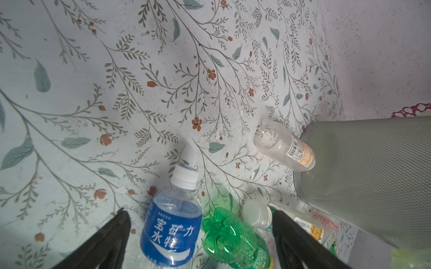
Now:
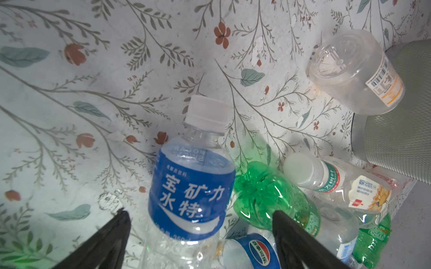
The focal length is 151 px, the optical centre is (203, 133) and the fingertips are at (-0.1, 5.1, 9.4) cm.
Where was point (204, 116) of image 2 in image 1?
[183, 180]
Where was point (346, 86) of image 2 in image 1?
[277, 155]
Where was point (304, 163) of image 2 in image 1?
[254, 209]
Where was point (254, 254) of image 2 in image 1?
out of view
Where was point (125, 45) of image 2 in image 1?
[137, 132]
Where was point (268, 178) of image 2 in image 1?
[227, 221]
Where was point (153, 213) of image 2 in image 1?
[145, 247]
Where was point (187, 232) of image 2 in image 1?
[168, 259]
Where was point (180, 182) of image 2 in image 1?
[166, 224]
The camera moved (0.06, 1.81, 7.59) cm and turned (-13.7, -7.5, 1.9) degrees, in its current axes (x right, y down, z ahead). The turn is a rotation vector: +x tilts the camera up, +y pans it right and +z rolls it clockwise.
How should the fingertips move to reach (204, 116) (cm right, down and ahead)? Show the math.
Match in image 1: (183, 180)
Lens distortion: small, but non-square pixels can throw off triangulation
Depth ≈ 10.1 cm
Right of the camera = (x - centre x) · depth / focal length = (204 - 203) · 10.1 / 151 = 0.1 cm
Down from the camera = (y - centre y) · depth / focal length = (116 - 133) · 10.1 / 151 = -1.1 cm
From the fingertips = (right, down, depth) - fingertips = (0.1, -1.1, 10.1) - (-0.1, 5.1, 9.4) = (0.2, -6.2, 0.7) cm
If I closed now, would that point be between the fingertips? no
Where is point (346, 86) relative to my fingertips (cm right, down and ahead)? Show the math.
Match in image 1: (277, 155)
Lens distortion: small
Without the rotation = (277, 155) rotated by (13.7, 7.5, -1.9) degrees = (303, 116)
Parallax in x = 303 - 346 = -43 px
Pixels from centre = 303 - 203 = 100 px
Depth = (focal length · move right - pixels from centre · move ahead) / parallax = (151 · 0.06 - 100 · 7.59) / (-43) = (9.06 - 759) / (-43) = -749.94 / (-43) = 17.4 cm
Right of the camera ≈ 16.6 cm
Down from the camera ≈ -5.0 cm
From the fingertips = (right, down, depth) - fingertips = (16.6, -5.0, 17.4) - (-0.1, 5.1, 9.4) = (16.7, -10.1, 8.0) cm
If I closed now, would that point be between the fingertips? no
